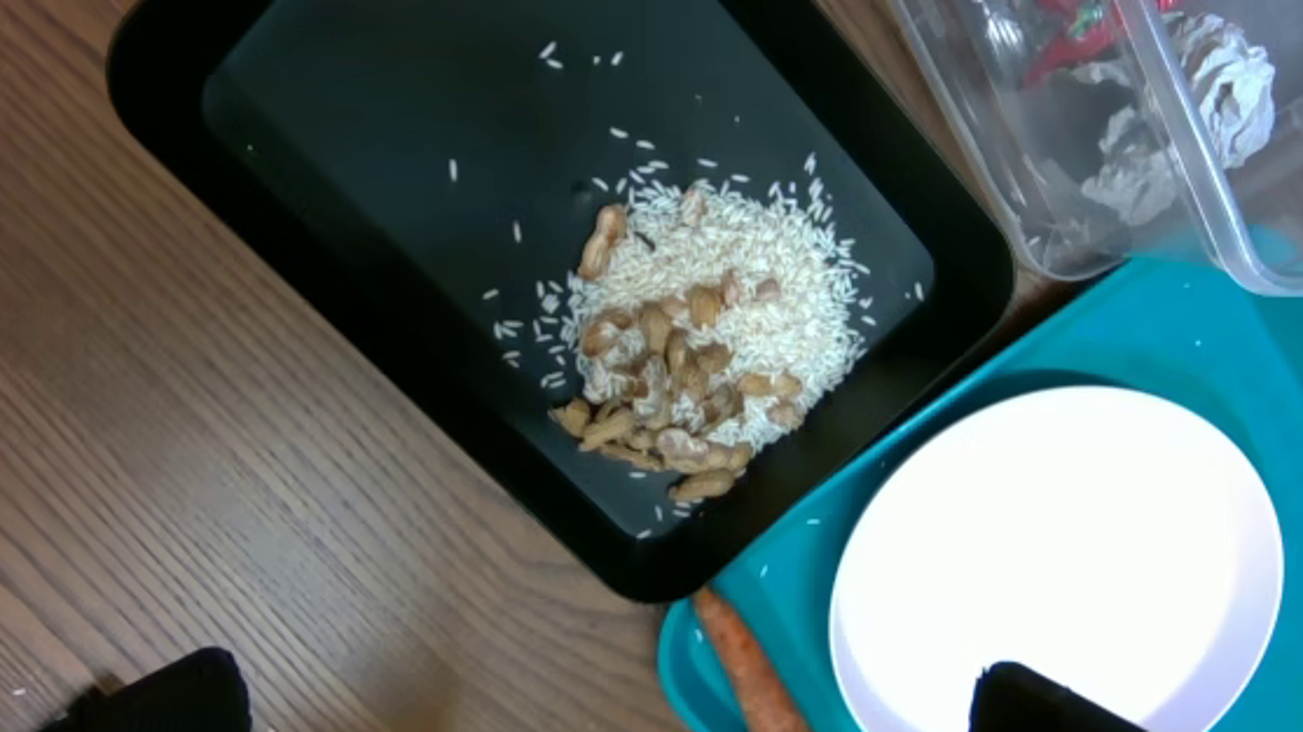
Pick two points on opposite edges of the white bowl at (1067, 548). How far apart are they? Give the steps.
True span ≈ 18.5 cm
Edge pixels: (831, 634), (1278, 531)
Apparent span = √((1278 − 831)² + (634 − 531)²) = 459 px
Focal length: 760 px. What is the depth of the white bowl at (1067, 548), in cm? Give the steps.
Distance from the camera = focal length × true span ÷ apparent span = 760 × 18.5 ÷ 459 = 30.6 cm
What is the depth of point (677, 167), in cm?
28.4
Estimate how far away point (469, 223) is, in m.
0.287
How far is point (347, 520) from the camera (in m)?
0.317
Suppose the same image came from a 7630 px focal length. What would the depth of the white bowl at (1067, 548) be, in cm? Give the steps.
Distance from the camera = focal length × true span ÷ apparent span = 7630 × 18.5 ÷ 459 = 307.5 cm
